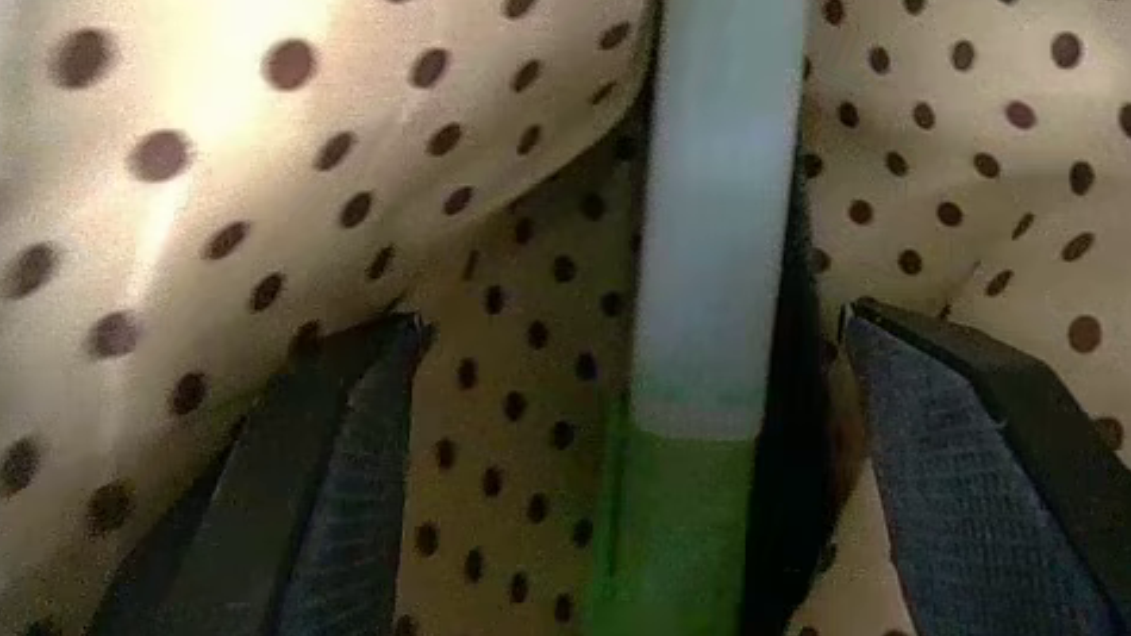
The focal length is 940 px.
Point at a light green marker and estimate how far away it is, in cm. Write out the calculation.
Pixel: (701, 237)
Opposite edges: (647, 181), (789, 197)
Span in pixels = √((789 − 647)² + (197 − 181)²) = 143 px
Actual span ≈ 1.7 cm
Distance from the camera = focal length × actual span / span in pixels = 940 × 1.7 / 143 = 11.2 cm
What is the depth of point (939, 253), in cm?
11.7
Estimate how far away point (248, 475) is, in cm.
6.8
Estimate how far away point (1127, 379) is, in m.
0.09
